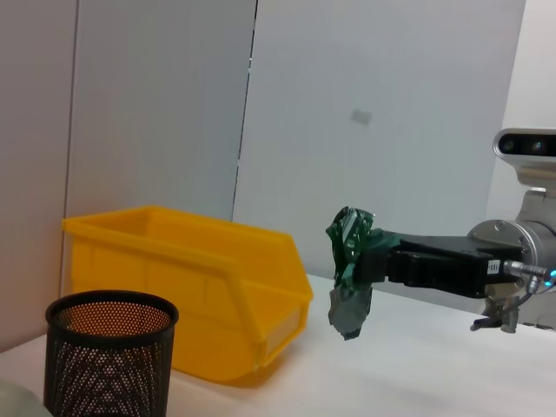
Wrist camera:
Query: The surface at x=311, y=195 — depth?
A: 8.8 in
B: 34.2 in
C: 4.5 in
D: 17.4 in
Result: B
Query: Tell me the distance from the viewpoint to the surface at x=96, y=108.
A: 95.6 in
B: 45.5 in
C: 21.7 in
Result: C
Query: How far does the camera sit from the surface at x=506, y=345?
A: 26.0 in
B: 8.8 in
C: 12.7 in
D: 18.1 in
Result: A
